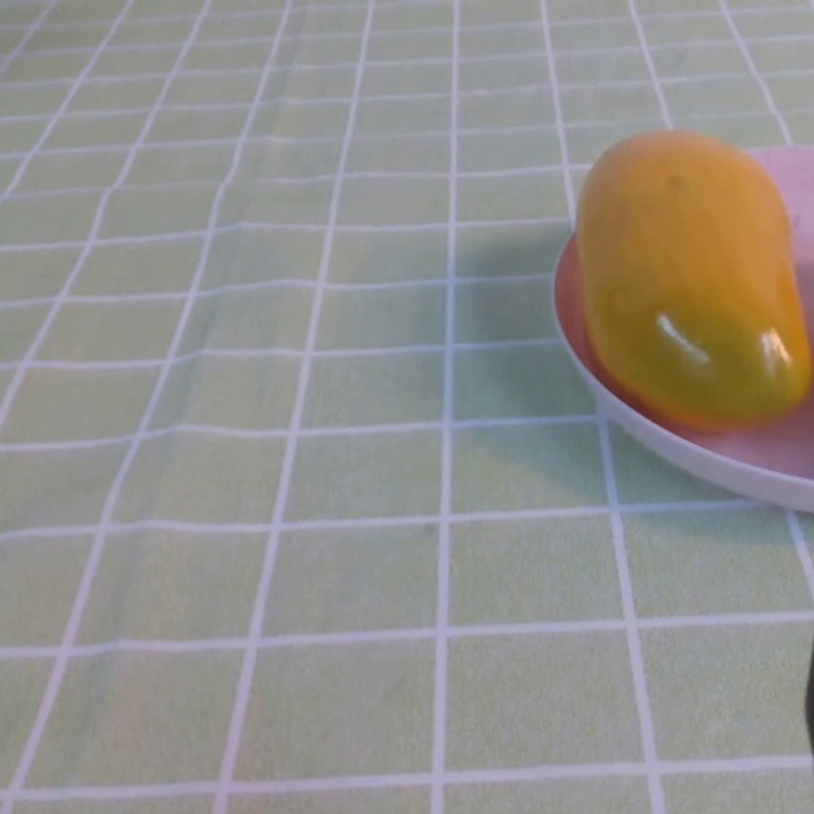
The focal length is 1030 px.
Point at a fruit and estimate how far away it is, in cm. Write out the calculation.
Pixel: (689, 291)
Edge pixels: (582, 297), (793, 264)
Size in the image = √((793 − 582)² + (297 − 264)²) = 214 px
Actual size ≈ 6.1 cm
Distance = focal length × actual size ÷ size in the image = 1030 × 6.1 ÷ 214 = 29.4 cm
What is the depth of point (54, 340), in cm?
36.4
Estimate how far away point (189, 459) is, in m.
0.32
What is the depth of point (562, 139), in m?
0.46
